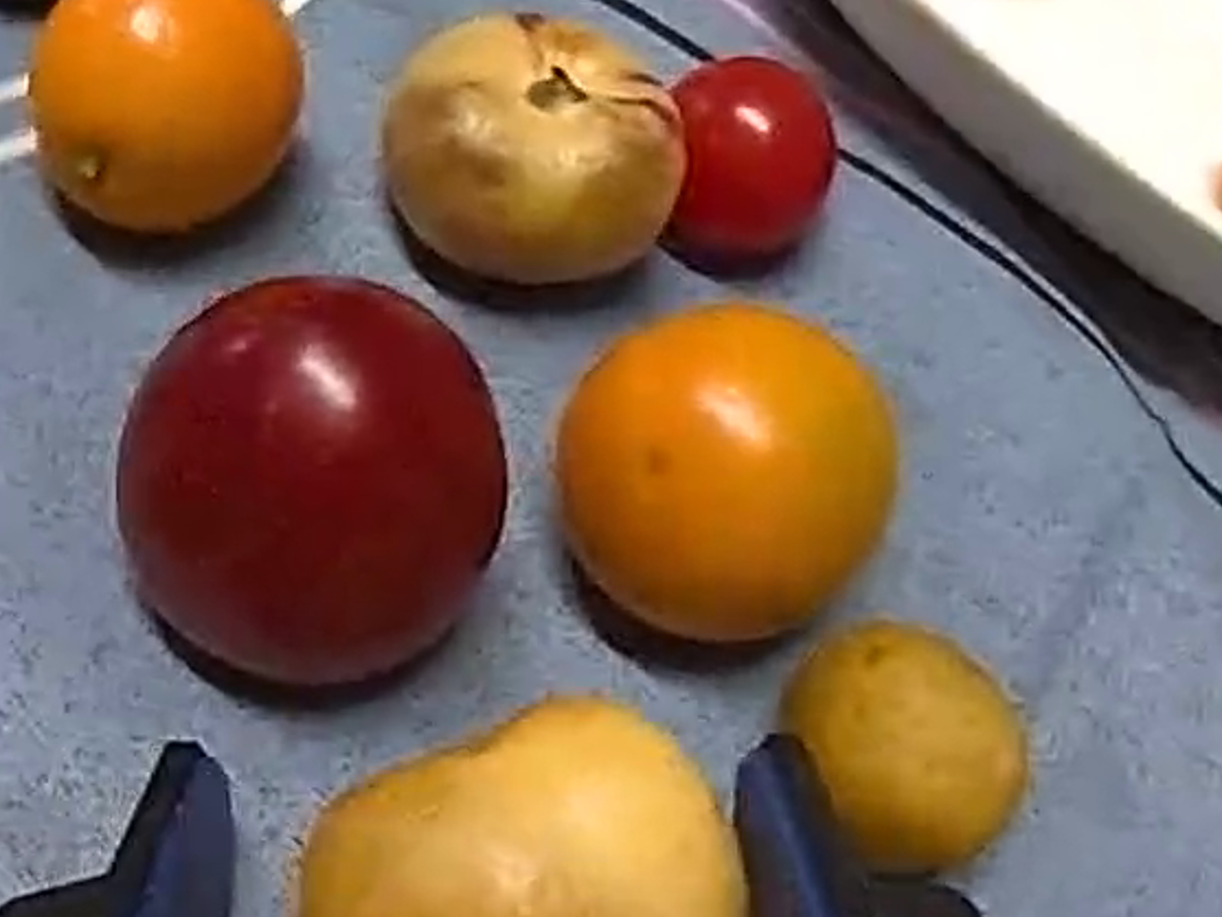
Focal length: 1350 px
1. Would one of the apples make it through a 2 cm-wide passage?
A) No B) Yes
A
